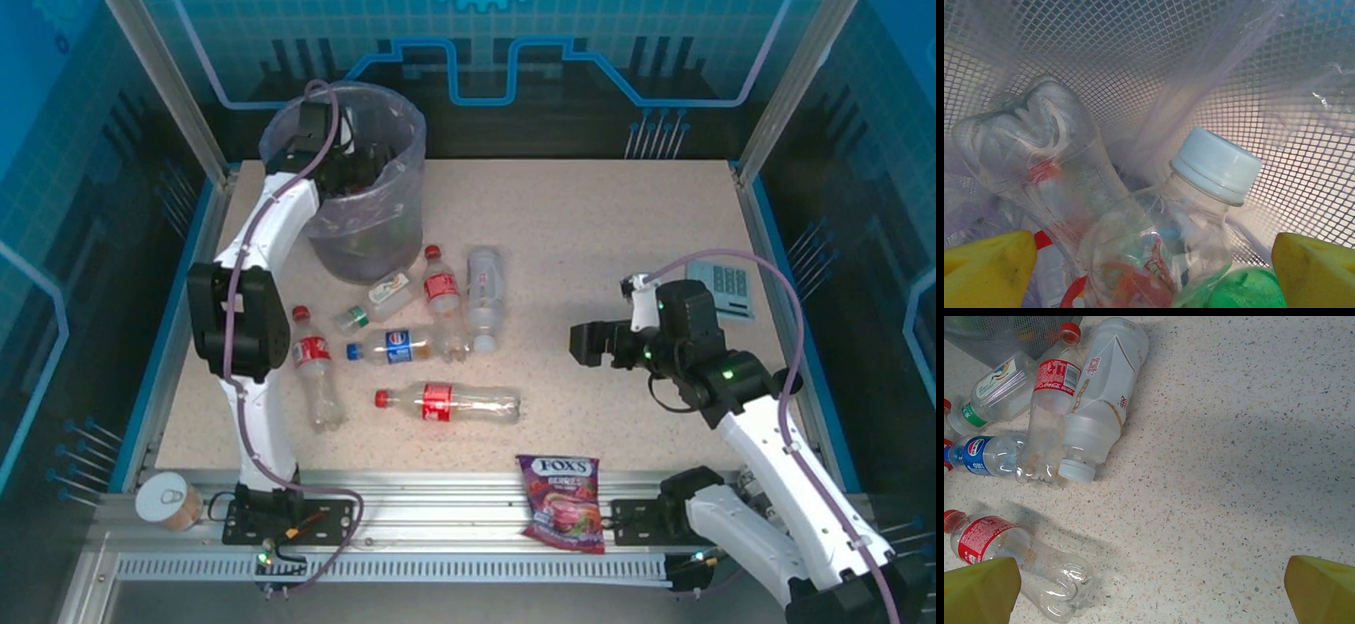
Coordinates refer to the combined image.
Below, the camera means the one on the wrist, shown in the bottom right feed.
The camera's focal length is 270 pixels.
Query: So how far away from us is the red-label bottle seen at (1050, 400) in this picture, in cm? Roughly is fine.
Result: 33 cm.
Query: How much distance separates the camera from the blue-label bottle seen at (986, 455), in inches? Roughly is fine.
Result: 13 in.
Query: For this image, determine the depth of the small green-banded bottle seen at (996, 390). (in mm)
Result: 376 mm.
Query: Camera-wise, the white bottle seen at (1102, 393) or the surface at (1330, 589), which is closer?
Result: The surface at (1330, 589).
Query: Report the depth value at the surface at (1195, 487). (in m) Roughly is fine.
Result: 0.28 m.
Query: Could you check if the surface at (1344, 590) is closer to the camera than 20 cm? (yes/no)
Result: Yes.
